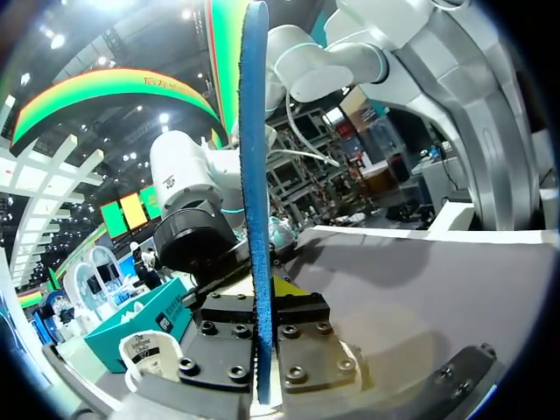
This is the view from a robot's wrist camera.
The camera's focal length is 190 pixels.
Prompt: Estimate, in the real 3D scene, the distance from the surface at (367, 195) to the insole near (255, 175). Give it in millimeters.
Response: 3136 millimeters

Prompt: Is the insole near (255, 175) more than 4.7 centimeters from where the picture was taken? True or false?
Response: true

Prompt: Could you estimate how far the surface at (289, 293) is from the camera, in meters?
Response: 0.087 meters

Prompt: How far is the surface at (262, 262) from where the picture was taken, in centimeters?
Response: 6.8 centimeters

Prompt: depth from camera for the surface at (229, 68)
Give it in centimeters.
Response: 362.1 centimeters

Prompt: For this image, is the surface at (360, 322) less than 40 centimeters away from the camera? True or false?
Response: true

